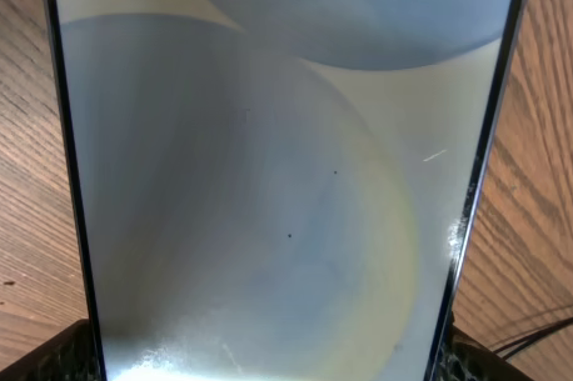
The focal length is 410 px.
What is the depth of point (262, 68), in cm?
6.5
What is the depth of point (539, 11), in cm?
15.3
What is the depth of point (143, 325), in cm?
8.3
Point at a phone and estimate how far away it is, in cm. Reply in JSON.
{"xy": [278, 99], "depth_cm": 6.6}
